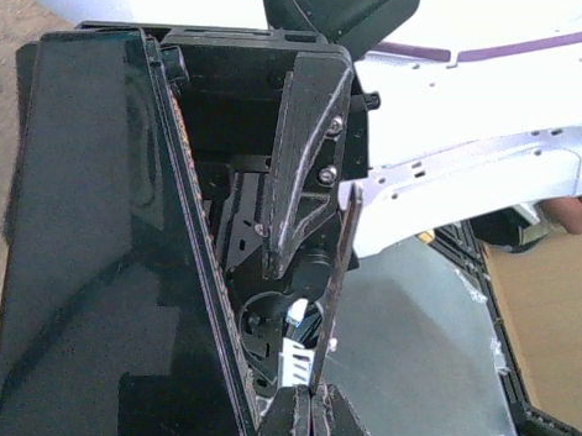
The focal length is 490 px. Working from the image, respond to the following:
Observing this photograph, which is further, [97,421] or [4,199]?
[4,199]

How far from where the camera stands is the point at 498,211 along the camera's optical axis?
1435mm

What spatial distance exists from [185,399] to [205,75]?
0.127m

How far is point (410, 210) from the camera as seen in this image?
0.374 metres

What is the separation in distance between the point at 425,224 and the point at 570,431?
0.592 meters

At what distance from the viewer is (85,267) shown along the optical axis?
0.339ft

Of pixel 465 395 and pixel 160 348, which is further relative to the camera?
pixel 465 395

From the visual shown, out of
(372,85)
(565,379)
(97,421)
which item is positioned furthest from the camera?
(565,379)

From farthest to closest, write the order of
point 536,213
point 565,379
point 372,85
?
1. point 565,379
2. point 536,213
3. point 372,85

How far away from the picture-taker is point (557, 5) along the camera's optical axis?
1.998 feet

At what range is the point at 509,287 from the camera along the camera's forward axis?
11.774 feet

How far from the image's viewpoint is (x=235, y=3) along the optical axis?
1.951 ft

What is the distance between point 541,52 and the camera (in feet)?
0.978

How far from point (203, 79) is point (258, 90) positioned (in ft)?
0.069

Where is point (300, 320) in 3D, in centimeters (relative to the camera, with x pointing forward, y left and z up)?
(51.4, -1.1, -11.0)

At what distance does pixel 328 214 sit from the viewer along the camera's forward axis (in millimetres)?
200

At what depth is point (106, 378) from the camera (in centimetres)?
9.1

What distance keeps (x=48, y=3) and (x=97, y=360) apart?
2.081 ft

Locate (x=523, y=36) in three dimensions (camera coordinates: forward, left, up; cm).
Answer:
(30.5, -14.8, 11.5)

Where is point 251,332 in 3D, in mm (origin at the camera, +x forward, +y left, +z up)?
(444, 36, -106)

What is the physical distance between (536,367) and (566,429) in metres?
2.657

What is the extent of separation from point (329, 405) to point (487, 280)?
94.8 cm

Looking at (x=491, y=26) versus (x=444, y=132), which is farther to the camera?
(x=491, y=26)
